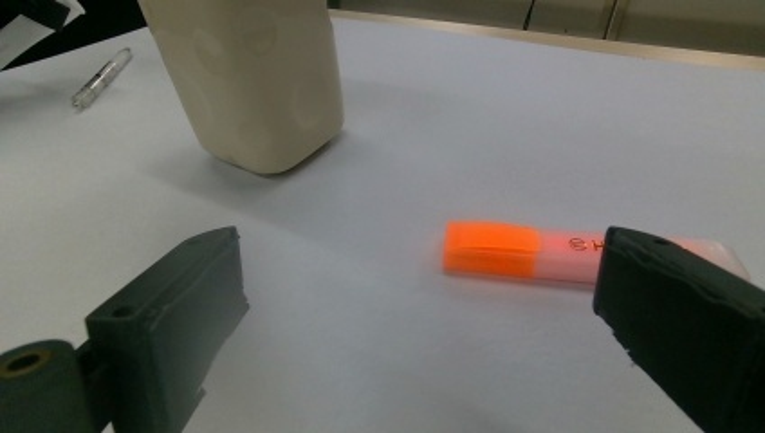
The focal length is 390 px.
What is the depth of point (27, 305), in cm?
18.1
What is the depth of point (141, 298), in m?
0.063
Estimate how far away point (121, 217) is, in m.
0.226
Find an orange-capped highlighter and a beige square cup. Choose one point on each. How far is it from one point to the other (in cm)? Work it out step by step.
Orange-capped highlighter: at (491, 249), depth ~ 17.1 cm
Beige square cup: at (248, 82), depth ~ 19.7 cm
Gap across the image ~ 14.2 cm
Depth gap = 19.7 - 17.1 = 2.6 cm
Distance = sqrt(gap across the image**2 + depth gap**2) = sqrt(14.2**2 + 2.6**2) = 14.4 cm
